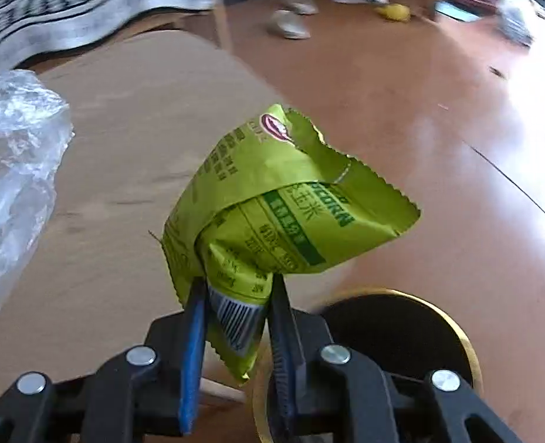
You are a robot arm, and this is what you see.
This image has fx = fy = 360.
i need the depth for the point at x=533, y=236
71.1 cm
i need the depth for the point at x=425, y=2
143.3 cm
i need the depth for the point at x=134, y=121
33.1 cm
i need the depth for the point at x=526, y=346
55.8 cm
